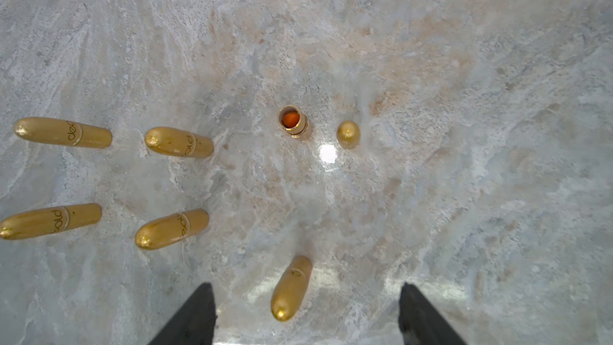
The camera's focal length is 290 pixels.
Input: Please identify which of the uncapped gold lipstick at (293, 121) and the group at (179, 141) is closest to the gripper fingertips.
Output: That's the uncapped gold lipstick.
